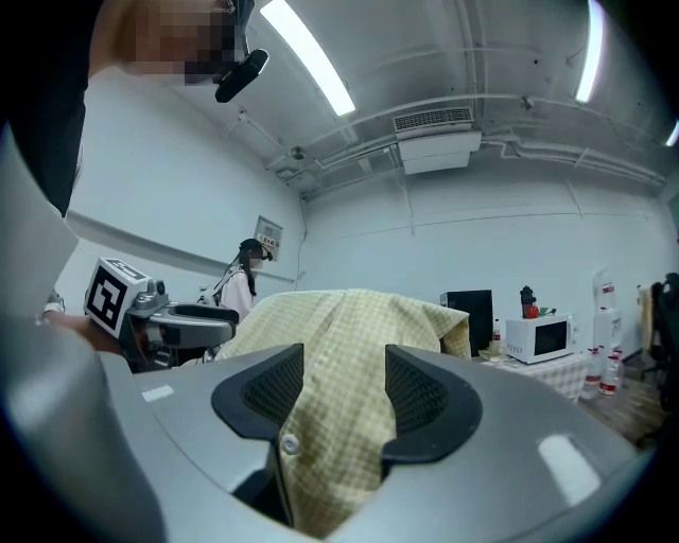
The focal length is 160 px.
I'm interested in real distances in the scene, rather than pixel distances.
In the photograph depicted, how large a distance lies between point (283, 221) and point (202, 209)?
49.51 inches

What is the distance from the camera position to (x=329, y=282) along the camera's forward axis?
2.402 metres

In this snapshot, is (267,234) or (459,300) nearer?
(459,300)

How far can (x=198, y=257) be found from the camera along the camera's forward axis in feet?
4.637

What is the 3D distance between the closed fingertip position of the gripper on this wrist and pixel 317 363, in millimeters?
26

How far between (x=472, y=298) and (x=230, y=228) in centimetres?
261.7

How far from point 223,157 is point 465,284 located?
3.330m

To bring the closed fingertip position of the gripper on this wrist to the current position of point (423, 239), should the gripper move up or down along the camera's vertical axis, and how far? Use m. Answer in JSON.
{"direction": "up", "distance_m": 0.451}

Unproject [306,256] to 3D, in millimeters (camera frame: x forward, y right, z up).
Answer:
(2726, -601, 249)

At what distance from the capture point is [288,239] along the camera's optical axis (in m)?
2.563

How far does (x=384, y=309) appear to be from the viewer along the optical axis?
14.2 centimetres

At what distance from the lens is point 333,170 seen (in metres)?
2.317

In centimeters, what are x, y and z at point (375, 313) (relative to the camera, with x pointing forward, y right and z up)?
(13.9, 3.0, -3.8)

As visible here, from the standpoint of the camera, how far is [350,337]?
0.411 ft

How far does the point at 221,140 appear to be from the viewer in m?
1.452

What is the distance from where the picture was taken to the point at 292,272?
262.8 centimetres

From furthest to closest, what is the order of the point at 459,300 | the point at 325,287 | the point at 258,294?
the point at 325,287 > the point at 258,294 > the point at 459,300

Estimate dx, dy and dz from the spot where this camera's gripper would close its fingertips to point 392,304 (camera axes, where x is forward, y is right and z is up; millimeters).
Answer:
(39, 55, 21)

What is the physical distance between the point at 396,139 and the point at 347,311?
246.8cm

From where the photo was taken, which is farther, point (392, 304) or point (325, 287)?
point (325, 287)

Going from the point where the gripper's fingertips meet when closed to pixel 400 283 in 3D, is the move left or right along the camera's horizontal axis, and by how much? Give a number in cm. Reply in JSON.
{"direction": "right", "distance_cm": 74.5}

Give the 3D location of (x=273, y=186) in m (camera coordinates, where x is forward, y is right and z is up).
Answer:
(2.280, -1.079, 1.347)

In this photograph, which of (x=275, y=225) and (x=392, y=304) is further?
(x=275, y=225)

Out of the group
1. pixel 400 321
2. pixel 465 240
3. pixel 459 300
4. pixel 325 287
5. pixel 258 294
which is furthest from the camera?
pixel 325 287

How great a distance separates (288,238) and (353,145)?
1738 mm

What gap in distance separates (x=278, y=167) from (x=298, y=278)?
1899mm

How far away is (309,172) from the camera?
2.352m
